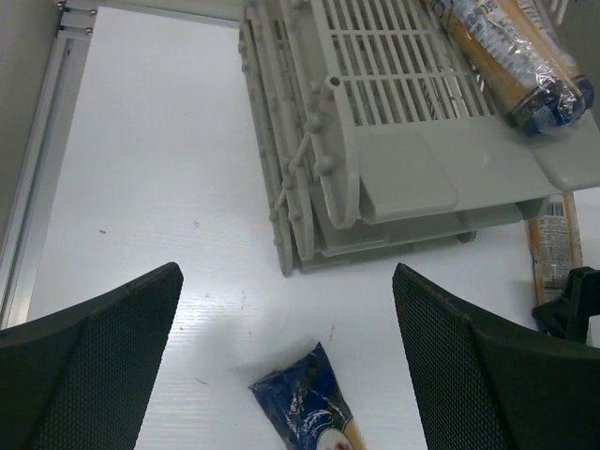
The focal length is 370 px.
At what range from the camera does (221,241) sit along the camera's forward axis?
42.5cm

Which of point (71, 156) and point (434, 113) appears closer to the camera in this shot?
point (434, 113)

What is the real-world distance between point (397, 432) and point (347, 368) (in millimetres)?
87

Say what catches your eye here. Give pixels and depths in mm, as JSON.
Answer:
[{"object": "shelf", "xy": [394, 169], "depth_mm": 230}, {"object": "pale bag", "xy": [553, 239], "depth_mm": 478}]

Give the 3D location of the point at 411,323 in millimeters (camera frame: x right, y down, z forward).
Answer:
(37, 32, 122)

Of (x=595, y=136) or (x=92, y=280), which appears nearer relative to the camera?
(x=595, y=136)

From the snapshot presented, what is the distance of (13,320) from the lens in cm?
37.5

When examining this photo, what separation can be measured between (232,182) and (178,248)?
0.101m

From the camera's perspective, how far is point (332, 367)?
0.397 metres

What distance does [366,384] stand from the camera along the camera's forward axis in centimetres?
41.1

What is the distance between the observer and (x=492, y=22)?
0.250 meters

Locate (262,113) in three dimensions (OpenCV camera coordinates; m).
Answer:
(-0.045, -0.134, 0.431)

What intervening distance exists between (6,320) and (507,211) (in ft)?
1.698

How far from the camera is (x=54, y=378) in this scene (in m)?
0.074

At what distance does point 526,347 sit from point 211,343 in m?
0.367

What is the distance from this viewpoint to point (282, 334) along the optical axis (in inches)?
16.10

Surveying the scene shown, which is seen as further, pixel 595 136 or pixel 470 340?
pixel 595 136

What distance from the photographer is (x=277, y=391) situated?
36.4 centimetres
